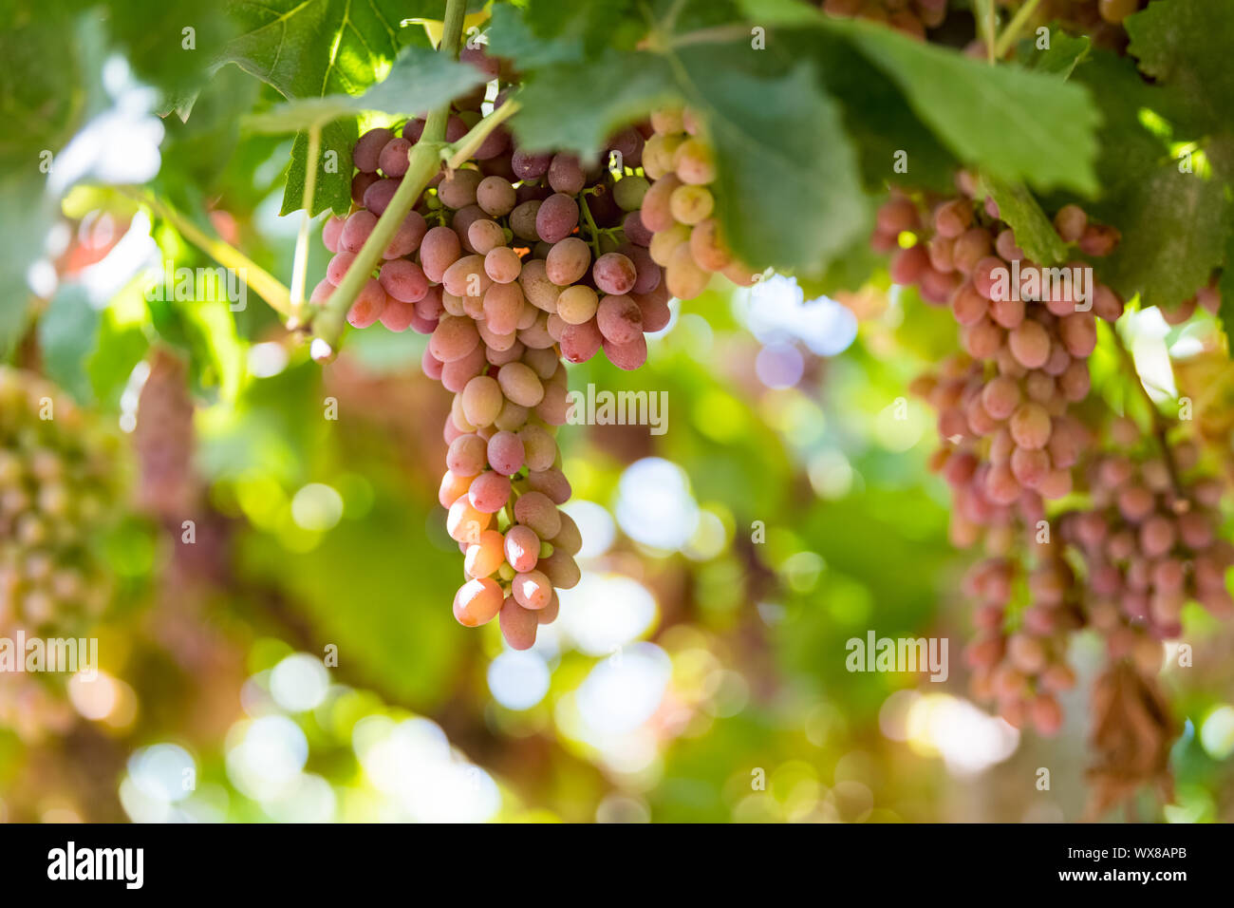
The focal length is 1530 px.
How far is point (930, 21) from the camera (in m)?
0.82
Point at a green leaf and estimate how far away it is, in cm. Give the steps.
Pixel: (992, 111)
Opposite edges: (844, 25), (1096, 178)
Size in the image = √((1096 − 844)² + (178 − 25)²) = 295 px
True size ≈ 10.4 cm
Depth = focal length × true size ÷ size in the image = 1530 × 10.4 ÷ 295 = 53.9 cm
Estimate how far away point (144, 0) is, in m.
0.62
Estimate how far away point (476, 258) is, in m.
0.67
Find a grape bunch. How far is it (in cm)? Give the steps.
Pixel: (509, 331)
Opposite edges: (484, 54), (523, 648)
Size in the image = √((523 − 484)² + (648 − 54)²) = 595 px
True size ≈ 26.5 cm
Depth = focal length × true size ÷ size in the image = 1530 × 26.5 ÷ 595 = 68.1 cm
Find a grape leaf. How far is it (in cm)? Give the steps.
Pixel: (748, 135)
Opposite edges: (543, 68), (867, 204)
Size in the image = √((867 − 543)² + (204 − 68)²) = 351 px
True size ≈ 12.8 cm
Depth = focal length × true size ÷ size in the image = 1530 × 12.8 ÷ 351 = 55.8 cm
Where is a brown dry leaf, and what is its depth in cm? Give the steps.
Pixel: (1128, 739)
Opposite edges: (1124, 800), (1133, 668)
Size in the image = √((1133 − 1124)² + (800 − 668)²) = 132 px
True size ≈ 8.4 cm
Depth = focal length × true size ÷ size in the image = 1530 × 8.4 ÷ 132 = 97.4 cm
